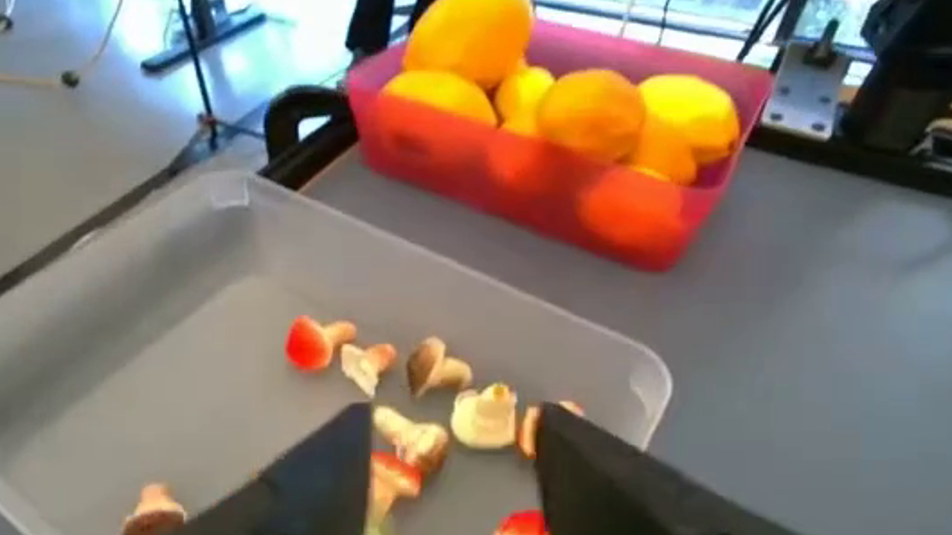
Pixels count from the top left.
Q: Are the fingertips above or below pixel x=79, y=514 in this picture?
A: In the picture, the fingertips are above pixel x=79, y=514.
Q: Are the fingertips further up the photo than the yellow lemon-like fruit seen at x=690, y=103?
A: No.
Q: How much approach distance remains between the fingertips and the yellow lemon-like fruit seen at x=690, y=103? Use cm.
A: 31.9 centimeters ahead.
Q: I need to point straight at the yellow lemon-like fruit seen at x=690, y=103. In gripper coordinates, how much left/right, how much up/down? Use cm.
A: The in-plane displacement from the gripper axis to the yellow lemon-like fruit seen at x=690, y=103 amounts to 17.9 centimeters right and 6.5 centimeters up.
